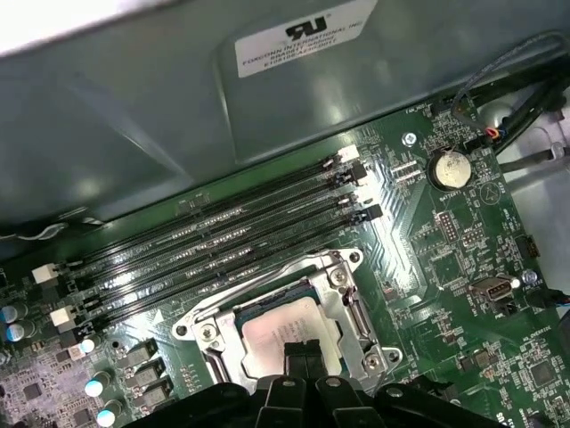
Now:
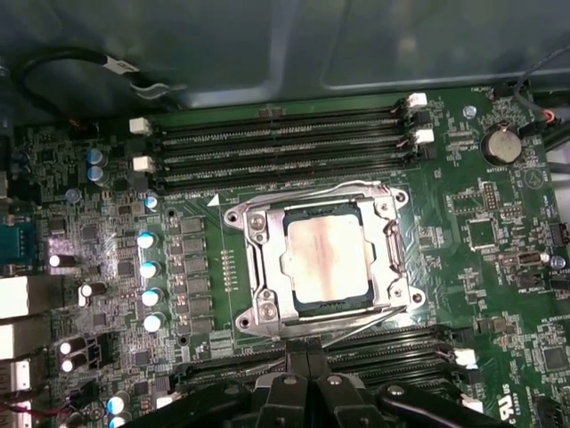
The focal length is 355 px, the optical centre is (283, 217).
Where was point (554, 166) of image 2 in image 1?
[509, 166]
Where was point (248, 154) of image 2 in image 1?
[179, 258]
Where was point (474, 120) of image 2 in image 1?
[416, 147]
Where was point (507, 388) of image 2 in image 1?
[501, 416]
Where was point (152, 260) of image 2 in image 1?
[109, 402]
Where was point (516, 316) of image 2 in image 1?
[497, 343]
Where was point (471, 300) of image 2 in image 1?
[450, 341]
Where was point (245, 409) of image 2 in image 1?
on the gripper
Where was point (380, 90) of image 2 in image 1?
[306, 143]
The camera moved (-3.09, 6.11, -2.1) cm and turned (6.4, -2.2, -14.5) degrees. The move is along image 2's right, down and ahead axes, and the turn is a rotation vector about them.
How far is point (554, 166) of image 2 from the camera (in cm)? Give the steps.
Match in image 1: (509, 166)
Lens distortion: small
With the camera's turn undone = (509, 166) rotated by (-6.4, 2.2, 14.5) degrees = (529, 266)
Shift in y = 266 - 166 = 100 px
Pixels from centre = 266 - 217 = 49 px
Depth = (focal length * move down - pixels from centre * move ahead) / shift = (355 * 6.11 - 49 * (-2.1)) / 100 = (2169.05 - (-102.9)) / 100 = 2271.95 / 100 = 22.7 cm
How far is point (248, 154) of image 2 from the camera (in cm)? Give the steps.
Match in image 1: (179, 258)
Lens distortion: small
With the camera's turn undone = (179, 258) rotated by (-6.4, 2.2, 14.5) degrees = (180, 272)
Shift in y = 272 - 154 = 118 px
Pixels from centre = 272 - 217 = 55 px
Depth = (focal length * move down - pixels from centre * move ahead) / shift = (355 * 6.11 - 55 * (-2.1)) / 118 = (2169.05 - (-115.5)) / 118 = 2284.55 / 118 = 19.4 cm
